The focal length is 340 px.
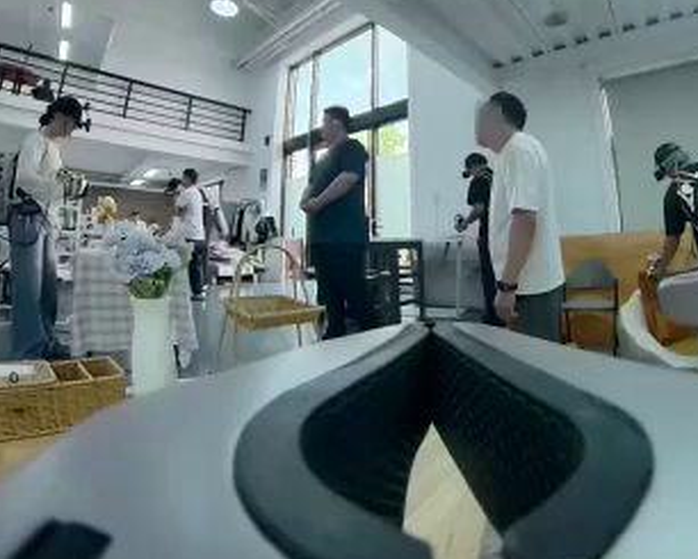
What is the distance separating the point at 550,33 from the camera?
2.25m

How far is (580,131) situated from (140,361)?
11.915 ft

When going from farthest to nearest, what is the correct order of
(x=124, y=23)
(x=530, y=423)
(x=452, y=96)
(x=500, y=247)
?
(x=124, y=23)
(x=452, y=96)
(x=500, y=247)
(x=530, y=423)

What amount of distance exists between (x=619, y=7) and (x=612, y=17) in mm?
126

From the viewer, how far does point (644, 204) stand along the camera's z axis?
8.301ft

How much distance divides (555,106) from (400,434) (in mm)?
3727

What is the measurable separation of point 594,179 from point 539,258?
226.3 centimetres

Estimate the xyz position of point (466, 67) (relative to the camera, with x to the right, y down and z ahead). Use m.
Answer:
(1.061, -1.947, 2.638)

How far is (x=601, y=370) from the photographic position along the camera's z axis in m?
0.07

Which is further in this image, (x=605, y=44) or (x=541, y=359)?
(x=605, y=44)

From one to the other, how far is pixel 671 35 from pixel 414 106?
305.2 centimetres

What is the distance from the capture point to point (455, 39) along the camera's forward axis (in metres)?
2.39

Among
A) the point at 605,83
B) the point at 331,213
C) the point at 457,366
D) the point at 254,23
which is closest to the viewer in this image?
the point at 457,366

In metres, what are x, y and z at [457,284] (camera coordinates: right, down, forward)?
(1.107, 0.080, 3.526)

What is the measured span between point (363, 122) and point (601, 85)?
126.21 inches

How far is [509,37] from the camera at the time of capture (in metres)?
2.38

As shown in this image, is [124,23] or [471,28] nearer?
[471,28]

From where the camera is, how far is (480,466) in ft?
0.31

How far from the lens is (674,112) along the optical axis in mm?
2103

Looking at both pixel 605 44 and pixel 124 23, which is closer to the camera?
pixel 605 44

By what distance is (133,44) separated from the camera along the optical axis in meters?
4.29

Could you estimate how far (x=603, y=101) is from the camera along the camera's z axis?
8.049 feet

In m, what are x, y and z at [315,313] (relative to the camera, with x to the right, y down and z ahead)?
(-0.067, 0.070, 0.734)
